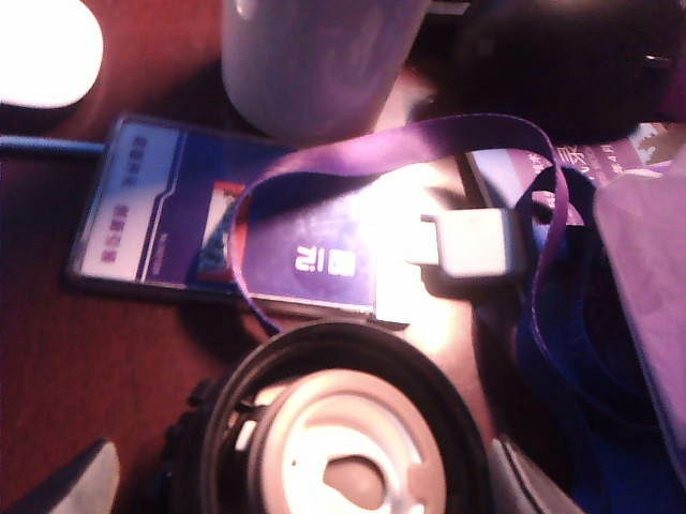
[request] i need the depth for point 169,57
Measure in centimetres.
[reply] approx. 18.6 centimetres
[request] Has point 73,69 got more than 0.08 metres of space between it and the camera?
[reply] yes
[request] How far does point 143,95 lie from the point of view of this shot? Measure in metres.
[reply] approx. 0.175 metres
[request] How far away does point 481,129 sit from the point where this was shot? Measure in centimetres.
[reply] approx. 17.7 centimetres
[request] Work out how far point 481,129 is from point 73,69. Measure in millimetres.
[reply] approx. 142 millimetres
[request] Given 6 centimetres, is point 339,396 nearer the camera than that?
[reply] no
